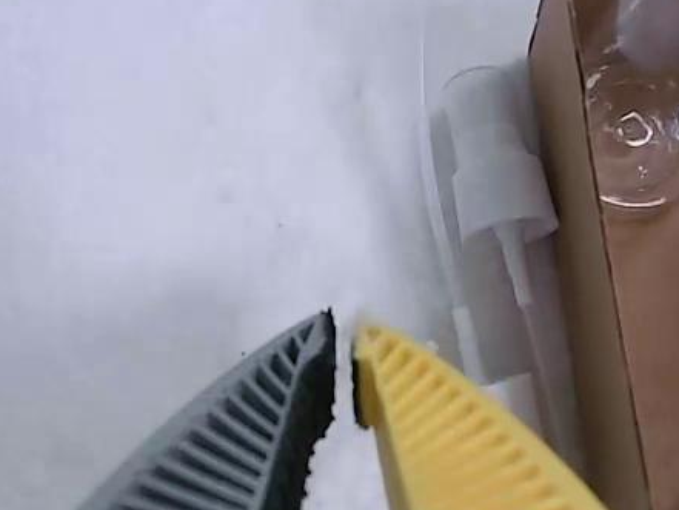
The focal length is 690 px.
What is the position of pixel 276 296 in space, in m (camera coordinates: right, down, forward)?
(-0.016, 0.010, 0.175)

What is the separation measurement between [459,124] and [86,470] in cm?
12.0

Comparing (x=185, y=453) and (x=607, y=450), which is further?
(x=607, y=450)

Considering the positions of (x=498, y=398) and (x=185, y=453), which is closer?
(x=185, y=453)

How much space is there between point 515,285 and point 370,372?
0.191 feet

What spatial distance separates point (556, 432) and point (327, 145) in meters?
0.091

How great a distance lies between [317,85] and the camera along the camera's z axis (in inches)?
7.43

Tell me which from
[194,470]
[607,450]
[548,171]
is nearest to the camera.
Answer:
[194,470]

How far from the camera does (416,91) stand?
0.186 m

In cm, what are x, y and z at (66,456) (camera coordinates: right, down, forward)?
(-6.3, 4.7, 17.0)

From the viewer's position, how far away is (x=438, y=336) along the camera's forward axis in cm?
16.9

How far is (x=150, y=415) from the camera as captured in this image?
17.1 cm

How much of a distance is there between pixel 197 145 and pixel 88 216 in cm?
3.3

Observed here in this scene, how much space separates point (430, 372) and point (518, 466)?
0.027 meters

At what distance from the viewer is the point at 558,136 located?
6.10 inches

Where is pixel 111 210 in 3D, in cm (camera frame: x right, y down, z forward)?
(-5.9, -1.2, 18.5)

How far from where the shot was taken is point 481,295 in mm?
170

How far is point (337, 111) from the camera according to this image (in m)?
0.186

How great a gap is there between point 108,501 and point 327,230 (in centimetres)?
10.0

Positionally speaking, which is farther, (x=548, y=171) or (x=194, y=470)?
(x=548, y=171)

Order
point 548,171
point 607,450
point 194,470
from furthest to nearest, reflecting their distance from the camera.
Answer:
1. point 548,171
2. point 607,450
3. point 194,470

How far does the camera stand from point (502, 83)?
0.562 ft

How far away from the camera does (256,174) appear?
0.603 ft
